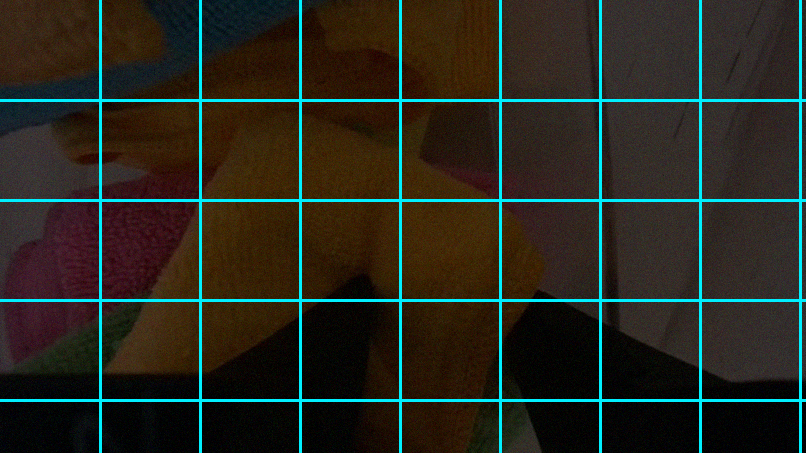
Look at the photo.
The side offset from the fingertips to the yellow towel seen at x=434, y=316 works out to 0.4 centimetres left.
